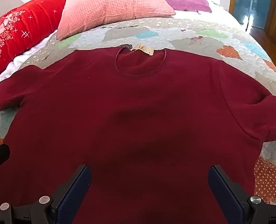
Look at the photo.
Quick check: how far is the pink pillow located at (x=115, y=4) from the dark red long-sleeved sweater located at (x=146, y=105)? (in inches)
approx. 16.7 inches
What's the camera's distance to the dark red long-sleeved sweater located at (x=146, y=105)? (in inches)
approx. 8.3 inches
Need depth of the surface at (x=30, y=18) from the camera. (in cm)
approx. 44.2 centimetres
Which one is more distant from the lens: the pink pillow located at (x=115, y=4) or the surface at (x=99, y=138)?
the pink pillow located at (x=115, y=4)
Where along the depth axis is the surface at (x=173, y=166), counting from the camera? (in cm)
approx. 15.0 centimetres
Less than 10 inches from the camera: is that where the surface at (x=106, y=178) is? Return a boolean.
true
